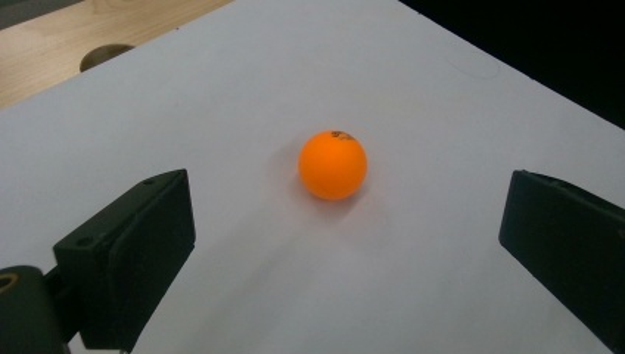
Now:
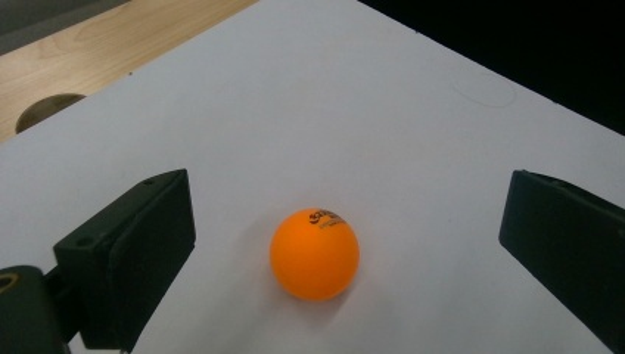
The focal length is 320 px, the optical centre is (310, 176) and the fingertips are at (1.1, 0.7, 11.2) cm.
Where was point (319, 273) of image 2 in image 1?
[337, 174]
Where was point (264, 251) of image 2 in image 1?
[293, 165]
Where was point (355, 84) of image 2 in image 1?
[363, 52]
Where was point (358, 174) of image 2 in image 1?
[365, 119]
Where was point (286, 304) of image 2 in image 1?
[309, 207]
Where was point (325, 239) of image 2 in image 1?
[342, 149]
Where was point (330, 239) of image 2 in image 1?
[346, 149]
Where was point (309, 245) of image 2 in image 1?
[330, 153]
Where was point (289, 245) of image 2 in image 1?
[316, 152]
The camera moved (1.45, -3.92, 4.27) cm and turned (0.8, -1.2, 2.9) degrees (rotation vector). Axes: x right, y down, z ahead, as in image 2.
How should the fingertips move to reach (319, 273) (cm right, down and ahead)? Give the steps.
Match in image 1: (337, 174)
Lens distortion: small
Without the rotation = (337, 174) rotated by (-0.8, 1.2, -2.9) degrees = (344, 177)
Disparity in y = 177 - 273 = -96 px
Pixels from centre = 177 - 176 = 1 px
Depth = (focal length * move down - pixels from centre * move ahead) / disparity = (320 * (-3.92) - 1 * 4.27) / (-96) = (-1254.4 - 4.27) / (-96) = -1258.67 / (-96) = 13.1 cm
Right of the camera = (x - centre x) * depth / focal length = (319 - 310) * 13.1 / 320 = 0.4 cm
Down from the camera = (y - centre y) * depth / focal length = (273 - 176) * 13.1 / 320 = 4.0 cm
Offset = (right, down, depth) - fingertips = (0.4, 4.0, 13.1) - (1.1, 0.7, 11.2) = (-0.7, 3.3, 1.9) cm
Between the fingers? no
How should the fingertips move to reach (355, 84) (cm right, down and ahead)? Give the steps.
Match in image 1: (363, 52)
Lens distortion: small
Without the rotation = (363, 52) rotated by (-0.8, 1.2, -2.9) degrees = (363, 54)
Disparity in y = 54 - 84 = -30 px
Pixels from centre = 54 - 176 = -122 px
Depth = (focal length * move down - pixels from centre * move ahead) / disparity = (320 * (-3.92) - (-122) * 4.27) / (-30) = (-1254.4 - (-520.94)) / (-30) = -733.46 / (-30) = 24.4 cm
Right of the camera = (x - centre x) * depth / focal length = (355 - 310) * 24.4 / 320 = 3.4 cm
Down from the camera = (y - centre y) * depth / focal length = (84 - 176) * 24.4 / 320 = -7.0 cm
Offset = (right, down, depth) - fingertips = (3.4, -7.0, 24.4) - (1.1, 0.7, 11.2) = (2.3, -7.7, 13.2) cm
Between the fingers? no
